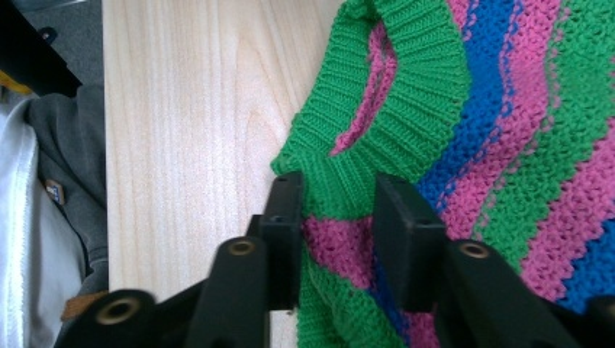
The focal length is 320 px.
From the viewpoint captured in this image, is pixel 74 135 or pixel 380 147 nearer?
pixel 380 147

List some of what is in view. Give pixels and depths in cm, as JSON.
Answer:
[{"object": "grey sleeve", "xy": [64, 145], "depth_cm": 25.2}]

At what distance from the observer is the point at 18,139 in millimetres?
232

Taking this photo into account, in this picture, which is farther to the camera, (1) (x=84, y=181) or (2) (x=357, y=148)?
(1) (x=84, y=181)

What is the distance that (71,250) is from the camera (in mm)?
219

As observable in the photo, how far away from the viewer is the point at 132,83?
14.8cm

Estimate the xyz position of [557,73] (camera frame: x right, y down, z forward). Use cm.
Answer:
(6.9, -2.8, 8.7)

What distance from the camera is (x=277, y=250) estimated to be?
0.224 ft

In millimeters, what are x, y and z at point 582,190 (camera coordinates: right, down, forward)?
(69, 4, 78)

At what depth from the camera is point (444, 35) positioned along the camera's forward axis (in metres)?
0.095

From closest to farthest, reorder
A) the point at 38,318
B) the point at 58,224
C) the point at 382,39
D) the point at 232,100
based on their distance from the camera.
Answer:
the point at 382,39, the point at 232,100, the point at 38,318, the point at 58,224

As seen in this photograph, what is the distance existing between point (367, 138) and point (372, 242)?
3.1cm

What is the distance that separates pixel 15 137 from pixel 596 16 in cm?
33.2

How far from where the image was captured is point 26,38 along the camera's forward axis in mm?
332

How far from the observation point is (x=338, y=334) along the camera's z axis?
0.284 ft

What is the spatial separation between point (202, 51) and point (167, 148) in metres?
0.050

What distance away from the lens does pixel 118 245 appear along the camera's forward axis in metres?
0.127

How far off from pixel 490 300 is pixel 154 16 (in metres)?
0.181
